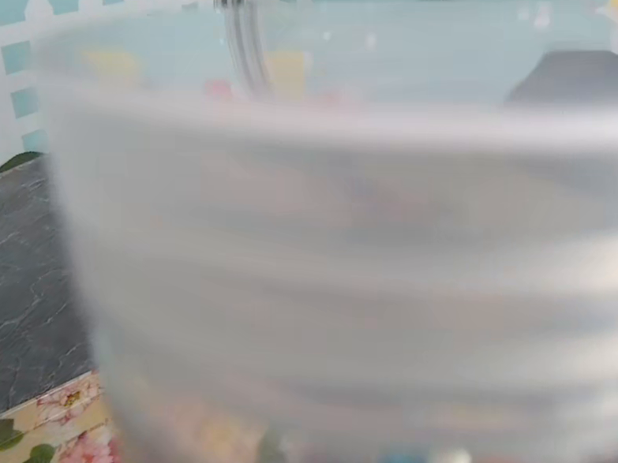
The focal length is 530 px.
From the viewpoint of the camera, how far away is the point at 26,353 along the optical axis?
48.2cm

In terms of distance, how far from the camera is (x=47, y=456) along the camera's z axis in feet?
1.367

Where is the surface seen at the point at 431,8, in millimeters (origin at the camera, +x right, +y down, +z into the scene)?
(151, -259, 619)

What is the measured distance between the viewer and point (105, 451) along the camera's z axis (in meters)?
0.420

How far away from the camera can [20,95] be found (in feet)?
2.218

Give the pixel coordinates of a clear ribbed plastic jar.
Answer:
[449,233]

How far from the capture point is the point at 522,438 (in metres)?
0.158

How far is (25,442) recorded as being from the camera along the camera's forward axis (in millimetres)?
424

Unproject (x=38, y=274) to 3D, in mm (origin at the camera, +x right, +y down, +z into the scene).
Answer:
(-229, 31, 544)

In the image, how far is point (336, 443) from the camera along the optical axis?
0.144 meters

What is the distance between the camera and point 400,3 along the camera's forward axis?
27.74 inches
